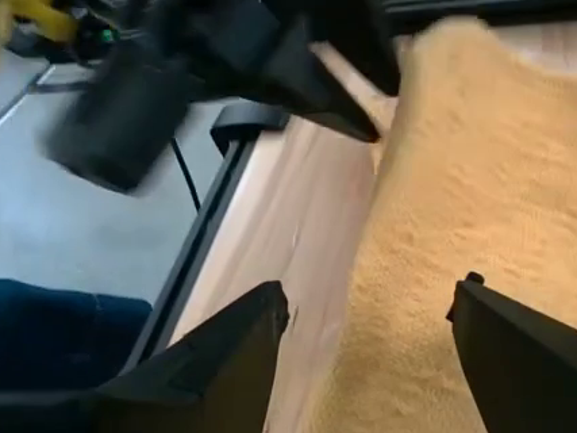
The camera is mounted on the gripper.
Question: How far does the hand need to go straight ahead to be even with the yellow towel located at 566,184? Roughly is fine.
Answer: 0.08 metres

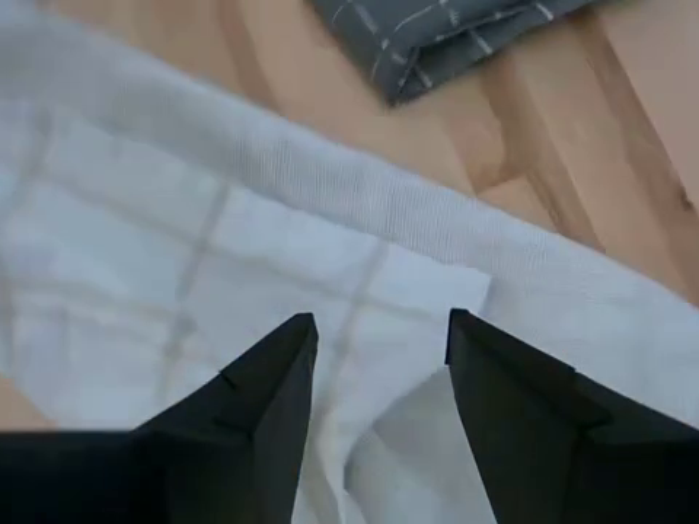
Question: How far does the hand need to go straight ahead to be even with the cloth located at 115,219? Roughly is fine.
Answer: 0.15 metres

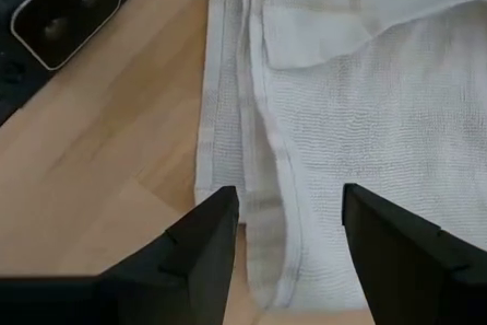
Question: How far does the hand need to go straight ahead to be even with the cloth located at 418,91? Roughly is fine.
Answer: 0.10 metres

